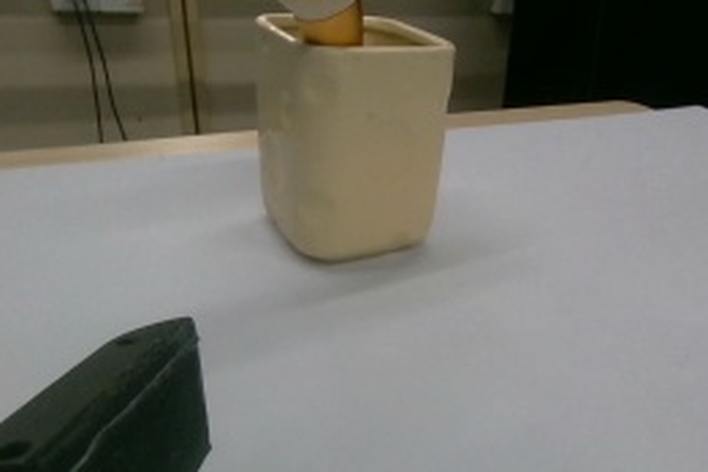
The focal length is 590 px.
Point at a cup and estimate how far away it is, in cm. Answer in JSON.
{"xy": [351, 101], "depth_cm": 26.2}
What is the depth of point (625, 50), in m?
1.405
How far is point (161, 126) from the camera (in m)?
1.392
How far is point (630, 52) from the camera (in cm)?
139.1
